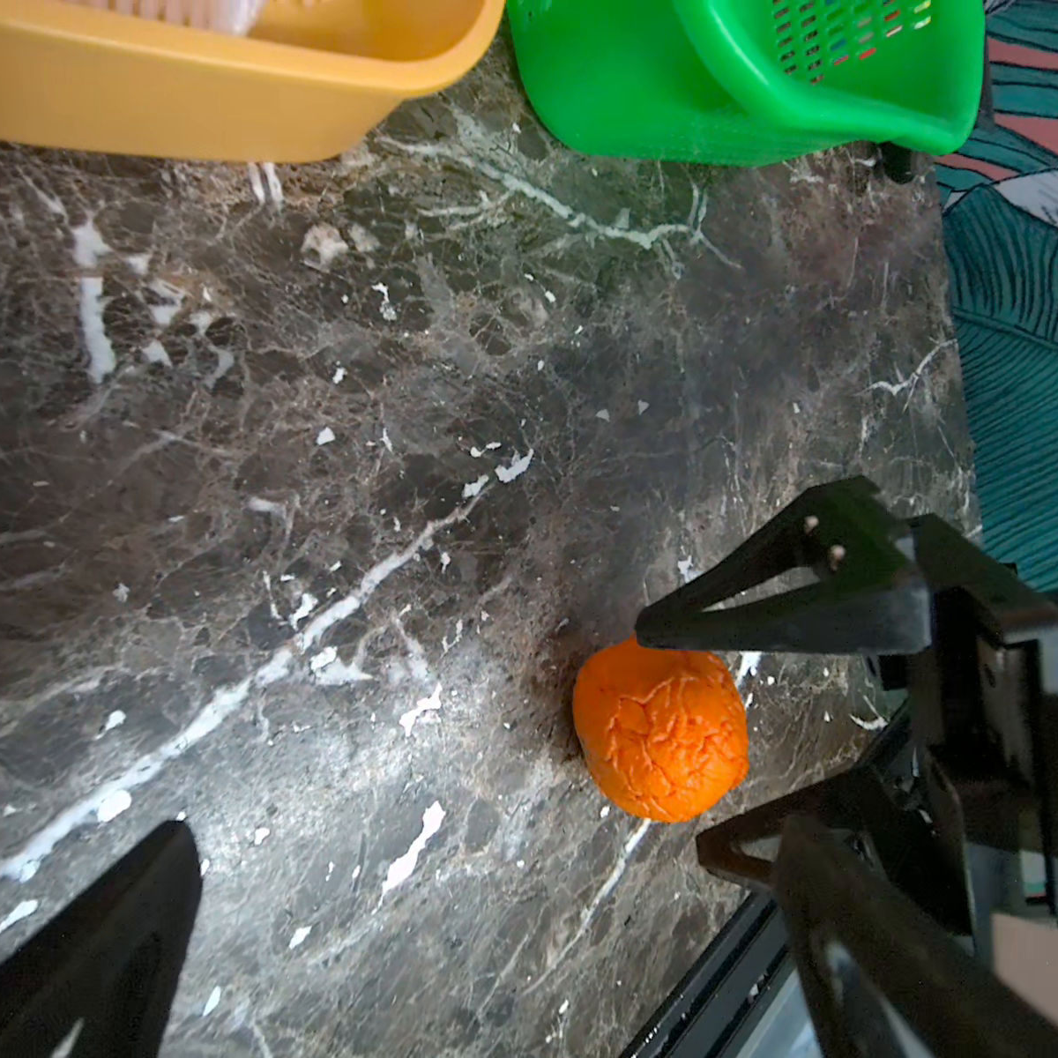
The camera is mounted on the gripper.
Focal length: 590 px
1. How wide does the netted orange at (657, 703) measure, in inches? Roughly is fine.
about 2 inches
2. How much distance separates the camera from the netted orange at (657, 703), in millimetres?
about 189 millimetres
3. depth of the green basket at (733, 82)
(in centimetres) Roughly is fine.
about 17 centimetres
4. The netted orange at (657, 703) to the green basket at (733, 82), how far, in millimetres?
about 175 millimetres
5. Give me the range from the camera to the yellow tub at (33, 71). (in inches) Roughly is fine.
about 4 inches
